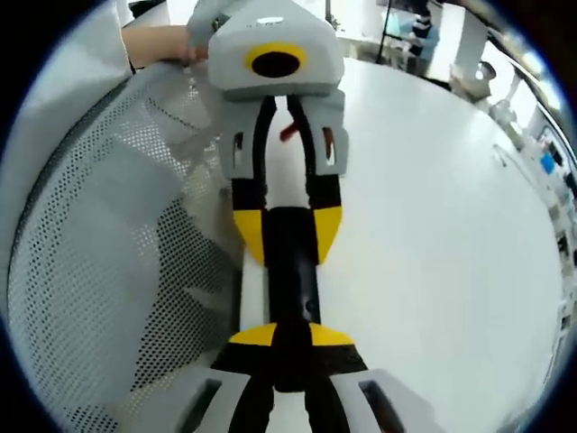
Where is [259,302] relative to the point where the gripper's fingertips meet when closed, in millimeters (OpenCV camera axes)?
(-36, 1, 20)

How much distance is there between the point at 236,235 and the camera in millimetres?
192

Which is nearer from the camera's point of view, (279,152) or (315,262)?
(315,262)

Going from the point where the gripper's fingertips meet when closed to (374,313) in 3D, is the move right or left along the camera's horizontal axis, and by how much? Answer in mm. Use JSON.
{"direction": "right", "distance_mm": 60}

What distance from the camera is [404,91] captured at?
329 mm

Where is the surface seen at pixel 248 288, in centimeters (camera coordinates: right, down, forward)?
(-3.4, 4.5, 15.2)

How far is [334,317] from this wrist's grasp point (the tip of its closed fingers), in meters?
0.031

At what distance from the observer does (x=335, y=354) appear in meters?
0.070

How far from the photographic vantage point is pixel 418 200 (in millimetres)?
185

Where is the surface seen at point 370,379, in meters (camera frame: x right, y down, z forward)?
(0.028, 0.051, 0.049)

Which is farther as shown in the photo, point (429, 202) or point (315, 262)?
point (429, 202)

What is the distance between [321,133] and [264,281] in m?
0.120

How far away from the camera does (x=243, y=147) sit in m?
0.116

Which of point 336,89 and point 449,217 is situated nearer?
point 336,89

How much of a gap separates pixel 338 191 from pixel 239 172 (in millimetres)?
68

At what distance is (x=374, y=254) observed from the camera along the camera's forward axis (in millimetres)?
161

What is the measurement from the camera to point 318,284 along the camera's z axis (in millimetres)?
153

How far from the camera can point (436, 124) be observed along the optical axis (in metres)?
0.266

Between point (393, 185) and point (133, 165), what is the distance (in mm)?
277

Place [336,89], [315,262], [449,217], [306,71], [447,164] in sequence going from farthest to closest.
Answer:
1. [447,164]
2. [449,217]
3. [315,262]
4. [336,89]
5. [306,71]

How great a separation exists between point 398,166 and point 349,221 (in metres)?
0.116

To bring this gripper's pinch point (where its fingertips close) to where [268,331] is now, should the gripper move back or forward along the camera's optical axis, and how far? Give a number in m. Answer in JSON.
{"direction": "back", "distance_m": 0.033}

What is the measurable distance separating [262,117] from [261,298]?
0.451 ft

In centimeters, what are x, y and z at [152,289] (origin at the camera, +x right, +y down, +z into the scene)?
(-11.3, 4.6, 12.3)

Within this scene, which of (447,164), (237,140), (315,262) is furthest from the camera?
(447,164)

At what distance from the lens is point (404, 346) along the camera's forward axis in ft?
0.410

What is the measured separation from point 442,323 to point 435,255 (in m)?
0.072
